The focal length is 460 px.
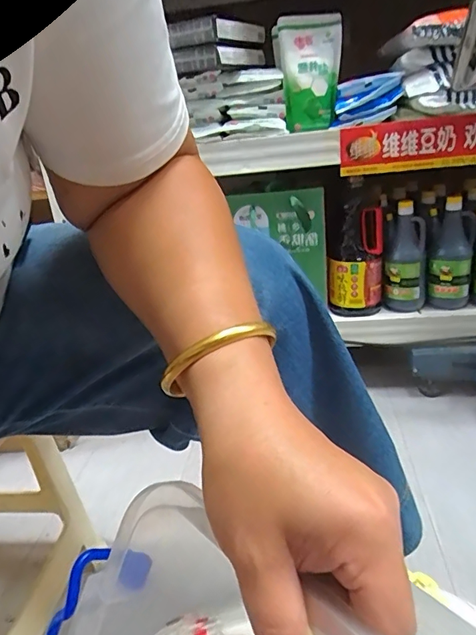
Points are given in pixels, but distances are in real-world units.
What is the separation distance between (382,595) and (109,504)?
0.814 meters

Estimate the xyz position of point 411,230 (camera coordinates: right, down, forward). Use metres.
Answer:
(0.364, -0.181, 0.970)

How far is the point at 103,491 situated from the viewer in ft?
2.923

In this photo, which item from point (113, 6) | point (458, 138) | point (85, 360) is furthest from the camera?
point (458, 138)

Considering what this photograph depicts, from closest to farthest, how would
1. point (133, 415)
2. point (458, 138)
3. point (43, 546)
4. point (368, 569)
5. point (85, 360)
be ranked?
1. point (368, 569)
2. point (85, 360)
3. point (133, 415)
4. point (43, 546)
5. point (458, 138)

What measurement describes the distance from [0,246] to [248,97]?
0.791m

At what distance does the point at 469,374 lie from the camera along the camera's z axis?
3.198ft

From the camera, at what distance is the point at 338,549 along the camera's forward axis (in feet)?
0.556

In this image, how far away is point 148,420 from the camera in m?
0.391

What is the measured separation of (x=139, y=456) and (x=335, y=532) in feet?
2.596

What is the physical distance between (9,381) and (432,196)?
3.304 feet

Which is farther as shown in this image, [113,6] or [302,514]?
[113,6]

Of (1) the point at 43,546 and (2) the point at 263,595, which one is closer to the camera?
(2) the point at 263,595

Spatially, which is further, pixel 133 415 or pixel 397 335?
pixel 397 335

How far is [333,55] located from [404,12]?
0.606 ft

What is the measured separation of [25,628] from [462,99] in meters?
1.045

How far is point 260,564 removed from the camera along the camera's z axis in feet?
0.571

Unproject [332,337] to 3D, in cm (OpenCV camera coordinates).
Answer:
(7.7, 1.6, 37.8)

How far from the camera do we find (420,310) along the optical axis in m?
1.024

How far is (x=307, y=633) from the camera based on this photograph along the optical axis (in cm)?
17.6

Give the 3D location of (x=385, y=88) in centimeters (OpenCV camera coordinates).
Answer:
(27.8, -43.0, 86.9)

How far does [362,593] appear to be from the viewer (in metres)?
0.170

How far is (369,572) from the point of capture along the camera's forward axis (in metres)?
0.168
